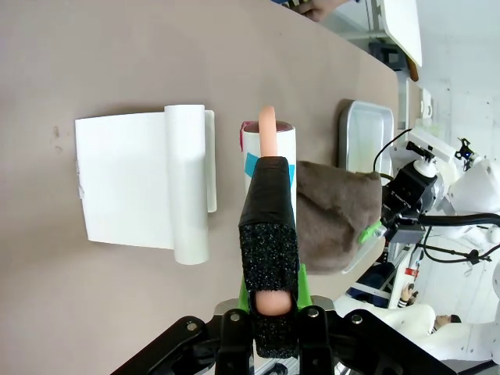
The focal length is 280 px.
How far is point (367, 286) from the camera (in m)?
1.971
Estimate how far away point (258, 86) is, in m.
0.325
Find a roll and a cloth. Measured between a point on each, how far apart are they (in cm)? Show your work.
Roll: pixel (186, 148), depth ≈ 16.8 cm
Cloth: pixel (339, 201), depth ≈ 30.7 cm
Difference in the image plane ≈ 14.0 cm
Depth difference = 30.7 − 16.8 = 13.9 cm
Distance = √(difference in the image plane² + depth difference²) = √(14.0² + 13.9²) = 19.7 cm
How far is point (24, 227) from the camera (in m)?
0.169
